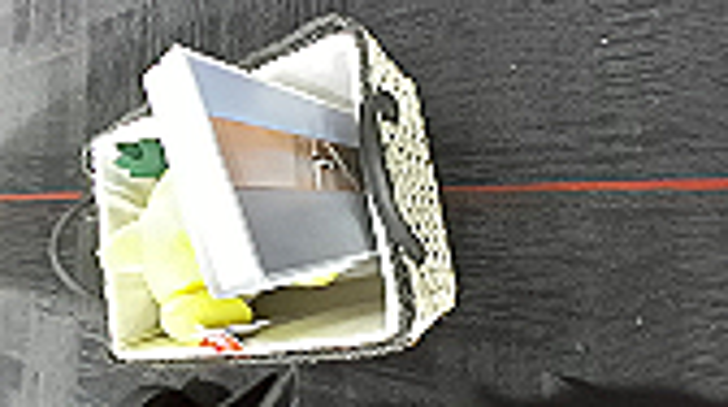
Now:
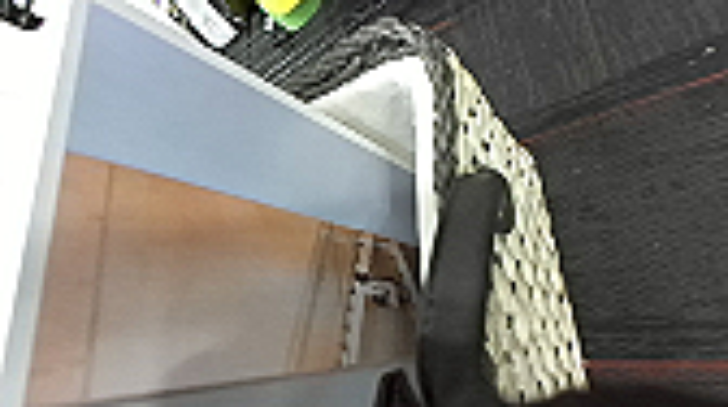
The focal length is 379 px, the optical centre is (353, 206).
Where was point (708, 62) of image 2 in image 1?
out of view
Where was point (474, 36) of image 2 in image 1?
out of view
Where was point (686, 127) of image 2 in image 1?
out of view
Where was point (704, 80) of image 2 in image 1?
out of view
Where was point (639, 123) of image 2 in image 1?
out of view
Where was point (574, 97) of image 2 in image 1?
out of view
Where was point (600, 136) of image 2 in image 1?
out of view
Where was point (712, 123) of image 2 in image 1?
out of view
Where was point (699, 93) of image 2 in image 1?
out of view
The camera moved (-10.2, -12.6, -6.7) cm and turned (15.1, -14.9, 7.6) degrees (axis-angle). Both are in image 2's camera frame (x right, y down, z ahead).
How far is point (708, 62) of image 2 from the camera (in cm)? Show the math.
Same point in image 1: out of view, so can't triangulate
Depth by eye ≈ 45.9 cm
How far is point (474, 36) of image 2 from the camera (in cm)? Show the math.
Same point in image 1: out of view, so can't triangulate
Depth by eye ≈ 68.9 cm
